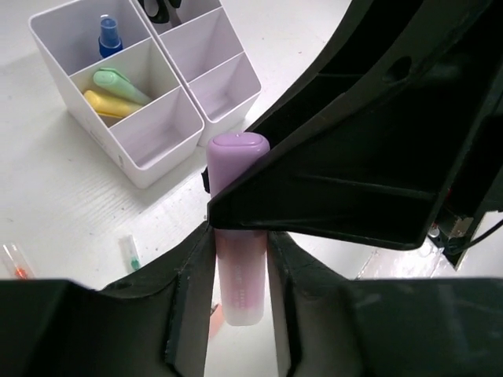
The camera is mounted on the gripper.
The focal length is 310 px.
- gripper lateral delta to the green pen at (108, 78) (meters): left 0.131
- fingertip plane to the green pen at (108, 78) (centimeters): 18.5
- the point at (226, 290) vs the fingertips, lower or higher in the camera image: lower
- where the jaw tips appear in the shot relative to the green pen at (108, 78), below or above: below
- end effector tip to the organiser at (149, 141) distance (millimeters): 278
